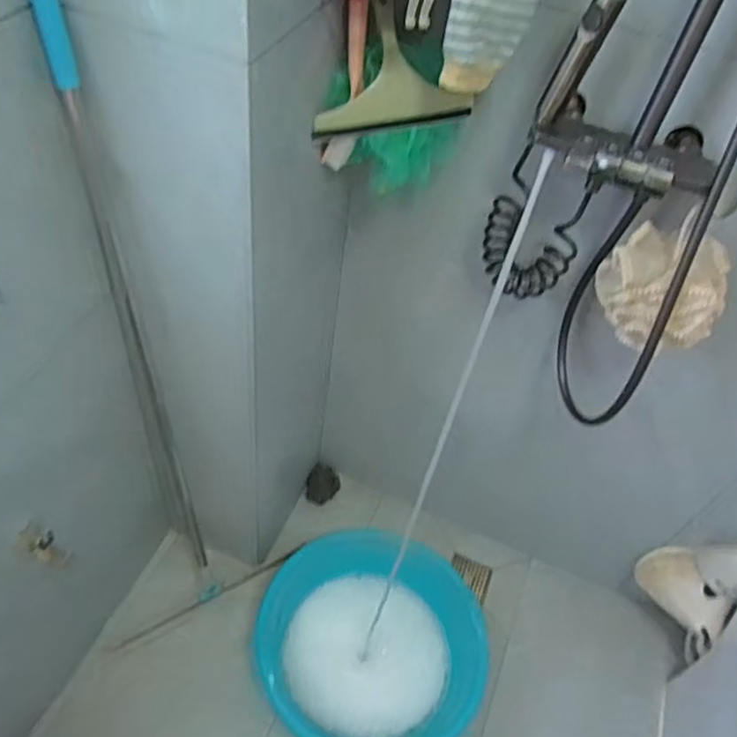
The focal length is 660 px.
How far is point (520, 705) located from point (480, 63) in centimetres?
122.0

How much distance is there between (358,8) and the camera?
794mm

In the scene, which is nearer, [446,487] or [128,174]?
[128,174]

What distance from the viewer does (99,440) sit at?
3.757 feet

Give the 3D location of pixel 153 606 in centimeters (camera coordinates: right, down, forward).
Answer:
(-46.1, 51.2, 135.8)

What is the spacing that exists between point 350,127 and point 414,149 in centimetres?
10.5

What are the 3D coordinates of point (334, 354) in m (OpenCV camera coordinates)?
(-0.075, -0.026, 1.405)

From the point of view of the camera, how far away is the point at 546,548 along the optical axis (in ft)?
5.135

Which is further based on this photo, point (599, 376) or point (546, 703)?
point (546, 703)

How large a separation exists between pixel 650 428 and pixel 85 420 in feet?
3.256

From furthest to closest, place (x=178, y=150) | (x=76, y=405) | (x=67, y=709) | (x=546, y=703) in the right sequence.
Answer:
(x=546, y=703)
(x=67, y=709)
(x=76, y=405)
(x=178, y=150)

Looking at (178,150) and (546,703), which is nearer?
(178,150)

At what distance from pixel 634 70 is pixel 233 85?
477mm

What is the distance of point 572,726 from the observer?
1.336 metres

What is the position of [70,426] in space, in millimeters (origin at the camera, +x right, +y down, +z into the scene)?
(-507, 100, 1085)

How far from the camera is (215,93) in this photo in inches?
26.30

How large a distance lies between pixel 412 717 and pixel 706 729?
0.555 metres

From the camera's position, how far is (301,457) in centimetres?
160.3

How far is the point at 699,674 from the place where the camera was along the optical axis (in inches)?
52.00

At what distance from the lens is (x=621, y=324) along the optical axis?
0.900 meters

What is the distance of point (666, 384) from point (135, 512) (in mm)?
1023

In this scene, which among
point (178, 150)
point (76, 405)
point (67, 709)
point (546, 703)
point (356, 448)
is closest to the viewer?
point (178, 150)

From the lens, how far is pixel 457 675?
1345 mm
